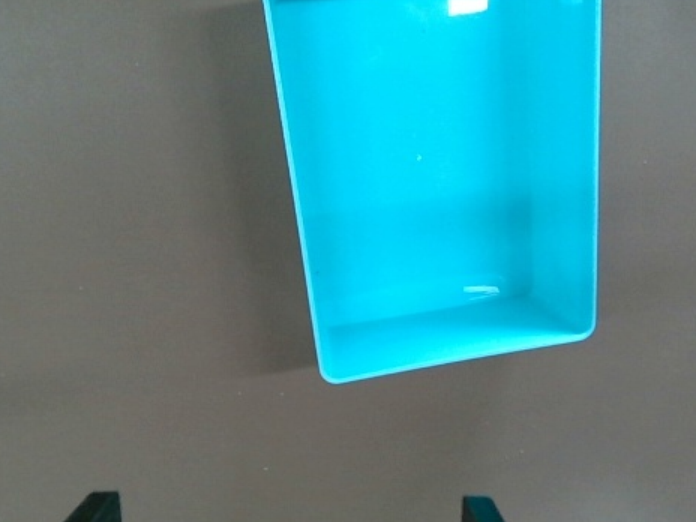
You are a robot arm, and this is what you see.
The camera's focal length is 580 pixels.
How much distance lies between the spot at pixel (407,36) and the spot at pixel (92,261), point to point? Report lengths in mm.
=> 345 millimetres
Guess how far the spot at pixel (407,36) is from the lens. Report lengths in mm.
=> 517 millimetres
how far away is the spot at pixel (533,158) from the camera in this shot
Report lengths in mm.
=> 550 millimetres
I'd like the distance from the camera to the spot at pixel (323,390). Report lengths in mm.
=> 589 millimetres
Determine whether the spot at pixel (257,375) is located at a distance greater than 1000 millimetres from the camera.
=> No
Say the depth of the spot at pixel (92,261). Report lengths in mm.
=> 524 millimetres
